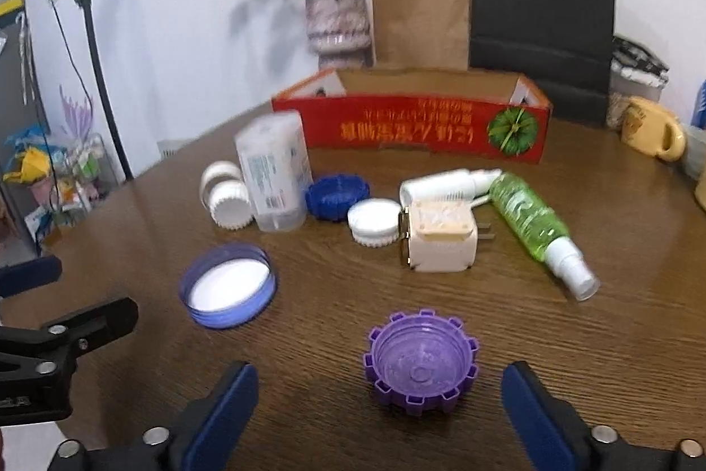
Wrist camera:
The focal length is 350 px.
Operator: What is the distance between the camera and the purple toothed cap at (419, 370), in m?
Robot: About 0.157 metres
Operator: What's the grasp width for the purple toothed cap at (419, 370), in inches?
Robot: About 2.0 inches
